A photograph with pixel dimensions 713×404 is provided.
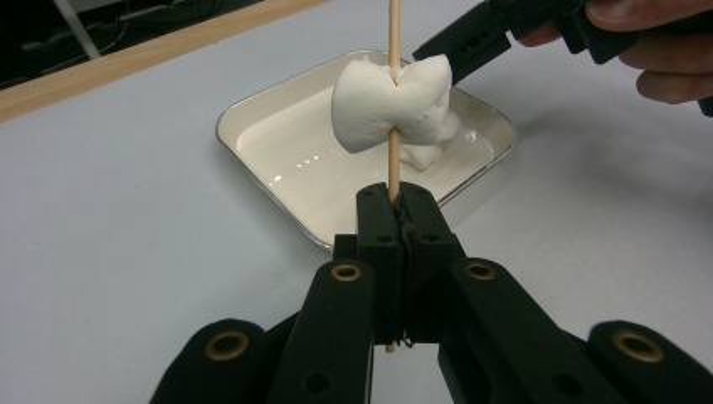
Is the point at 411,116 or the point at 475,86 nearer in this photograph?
the point at 411,116

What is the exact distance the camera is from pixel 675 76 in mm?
173

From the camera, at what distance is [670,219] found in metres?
0.203

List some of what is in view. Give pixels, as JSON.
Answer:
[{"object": "wooden skewer", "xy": [392, 34]}]

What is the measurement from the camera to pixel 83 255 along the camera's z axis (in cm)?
19.7

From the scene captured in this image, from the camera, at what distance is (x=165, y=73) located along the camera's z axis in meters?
0.312

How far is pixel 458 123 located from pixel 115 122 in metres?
0.252

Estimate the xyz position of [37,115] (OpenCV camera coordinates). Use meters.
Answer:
(-0.245, -0.067, 0.279)

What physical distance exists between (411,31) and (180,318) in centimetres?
31.2

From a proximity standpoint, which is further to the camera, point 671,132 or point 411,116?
point 671,132

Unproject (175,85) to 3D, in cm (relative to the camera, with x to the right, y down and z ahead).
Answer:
(-15.0, -9.7, 30.0)

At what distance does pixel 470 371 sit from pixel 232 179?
0.198 m

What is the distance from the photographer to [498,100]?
0.907 ft

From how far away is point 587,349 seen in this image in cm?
5.8

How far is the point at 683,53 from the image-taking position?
16.2 cm

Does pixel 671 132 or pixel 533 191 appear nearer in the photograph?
pixel 533 191

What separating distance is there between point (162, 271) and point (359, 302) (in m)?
0.163

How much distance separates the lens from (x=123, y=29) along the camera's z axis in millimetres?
1638
